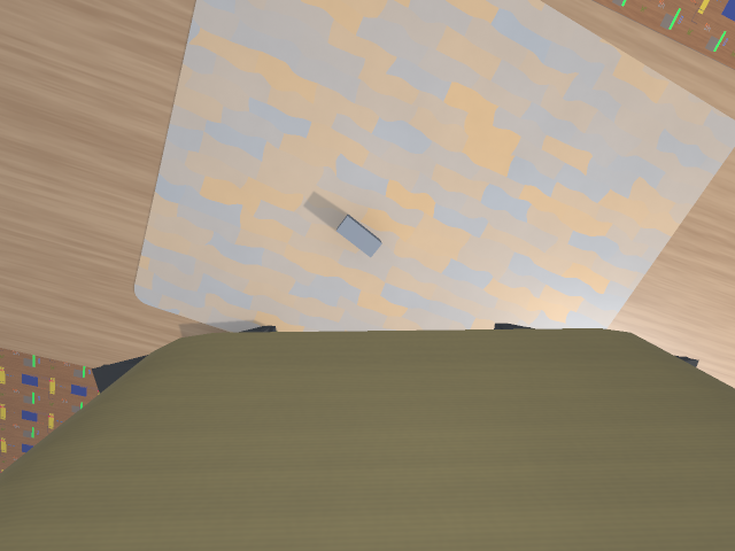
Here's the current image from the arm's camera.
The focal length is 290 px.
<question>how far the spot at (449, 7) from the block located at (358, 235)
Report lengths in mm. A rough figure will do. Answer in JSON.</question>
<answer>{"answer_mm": 221}</answer>
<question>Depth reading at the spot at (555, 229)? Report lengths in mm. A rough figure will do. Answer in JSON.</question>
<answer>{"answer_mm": 324}</answer>
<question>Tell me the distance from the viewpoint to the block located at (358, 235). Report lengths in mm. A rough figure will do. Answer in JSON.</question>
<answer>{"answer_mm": 288}</answer>
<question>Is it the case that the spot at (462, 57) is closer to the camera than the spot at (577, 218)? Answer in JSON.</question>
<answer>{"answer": true}</answer>
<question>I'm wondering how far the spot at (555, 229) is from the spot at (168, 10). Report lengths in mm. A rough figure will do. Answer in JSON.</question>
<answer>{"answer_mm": 431}</answer>
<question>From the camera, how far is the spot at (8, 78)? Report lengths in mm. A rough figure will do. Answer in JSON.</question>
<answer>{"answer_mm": 259}</answer>
